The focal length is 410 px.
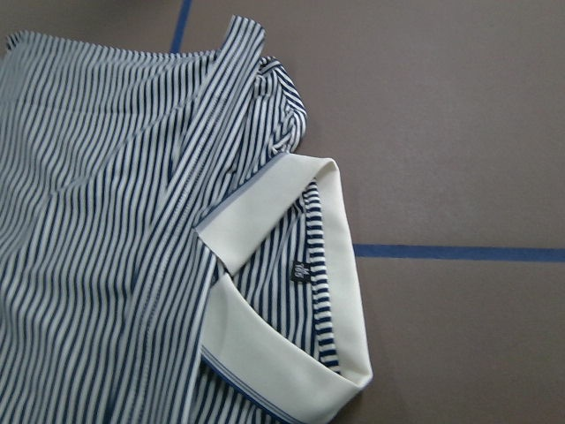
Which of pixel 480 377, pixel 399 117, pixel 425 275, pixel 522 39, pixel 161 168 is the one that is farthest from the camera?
pixel 522 39

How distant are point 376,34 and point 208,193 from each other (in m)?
0.233

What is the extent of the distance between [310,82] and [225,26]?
0.388 feet

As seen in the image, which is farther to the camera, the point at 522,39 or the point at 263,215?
the point at 522,39

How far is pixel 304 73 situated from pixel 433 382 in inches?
10.92

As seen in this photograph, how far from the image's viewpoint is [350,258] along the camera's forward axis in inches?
11.27

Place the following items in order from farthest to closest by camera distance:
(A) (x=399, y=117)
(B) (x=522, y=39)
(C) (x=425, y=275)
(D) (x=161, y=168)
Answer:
(B) (x=522, y=39), (A) (x=399, y=117), (D) (x=161, y=168), (C) (x=425, y=275)

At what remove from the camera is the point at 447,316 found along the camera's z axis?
0.885 ft

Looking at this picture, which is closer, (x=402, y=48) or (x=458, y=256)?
(x=458, y=256)

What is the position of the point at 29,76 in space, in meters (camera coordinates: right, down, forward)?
(-0.245, -0.129, 0.392)

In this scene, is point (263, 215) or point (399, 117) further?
point (399, 117)

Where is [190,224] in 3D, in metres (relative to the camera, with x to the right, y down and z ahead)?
(-0.070, 0.011, 0.305)

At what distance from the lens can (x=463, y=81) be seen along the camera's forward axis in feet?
1.197

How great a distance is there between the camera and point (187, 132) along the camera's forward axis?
0.336 meters

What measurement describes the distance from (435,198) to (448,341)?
106mm

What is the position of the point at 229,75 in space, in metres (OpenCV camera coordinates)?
(-0.047, -0.119, 0.359)

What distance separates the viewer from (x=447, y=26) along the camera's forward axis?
399 millimetres

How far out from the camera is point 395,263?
0.950 feet

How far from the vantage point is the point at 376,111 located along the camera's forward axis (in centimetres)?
35.5

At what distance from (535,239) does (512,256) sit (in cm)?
2.3

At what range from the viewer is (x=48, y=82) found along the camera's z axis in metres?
0.387

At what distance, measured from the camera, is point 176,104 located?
0.364m

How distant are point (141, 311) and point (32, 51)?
310 millimetres
